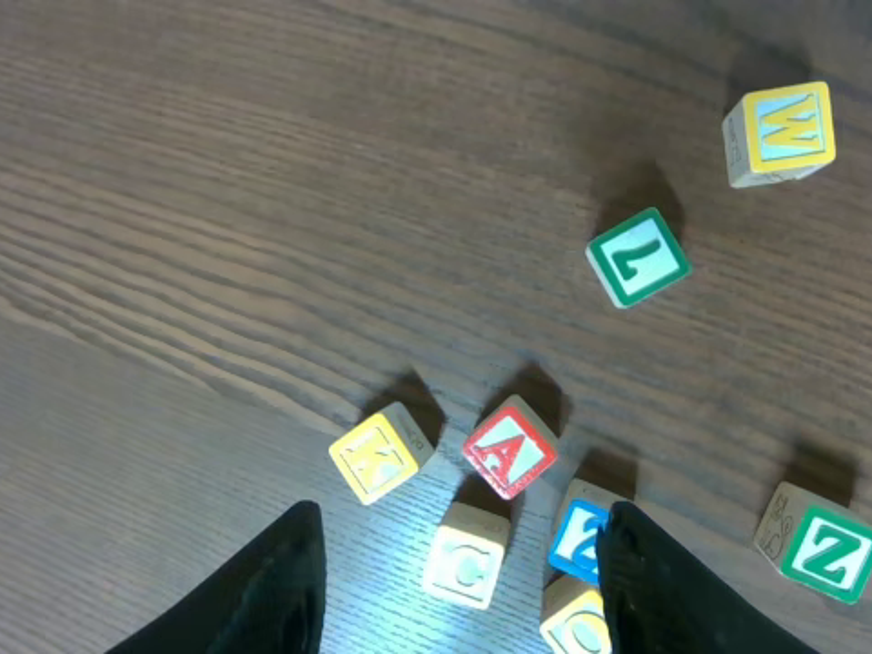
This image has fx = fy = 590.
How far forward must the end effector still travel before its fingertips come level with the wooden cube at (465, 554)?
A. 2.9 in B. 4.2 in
B
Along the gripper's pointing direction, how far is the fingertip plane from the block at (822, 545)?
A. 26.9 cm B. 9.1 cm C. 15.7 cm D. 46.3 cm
B
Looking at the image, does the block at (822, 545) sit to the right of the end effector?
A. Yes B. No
A
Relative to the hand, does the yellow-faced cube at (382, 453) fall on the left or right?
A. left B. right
A
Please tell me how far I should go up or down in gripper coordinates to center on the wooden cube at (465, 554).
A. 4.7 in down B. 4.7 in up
A
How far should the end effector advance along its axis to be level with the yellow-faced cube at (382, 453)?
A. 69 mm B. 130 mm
B
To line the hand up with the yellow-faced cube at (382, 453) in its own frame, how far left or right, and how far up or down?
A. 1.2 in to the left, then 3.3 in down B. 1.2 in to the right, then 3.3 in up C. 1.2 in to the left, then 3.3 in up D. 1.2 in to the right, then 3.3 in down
A
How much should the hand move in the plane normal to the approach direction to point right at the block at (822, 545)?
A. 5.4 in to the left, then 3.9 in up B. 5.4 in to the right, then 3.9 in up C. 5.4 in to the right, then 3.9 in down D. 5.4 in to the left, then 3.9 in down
C
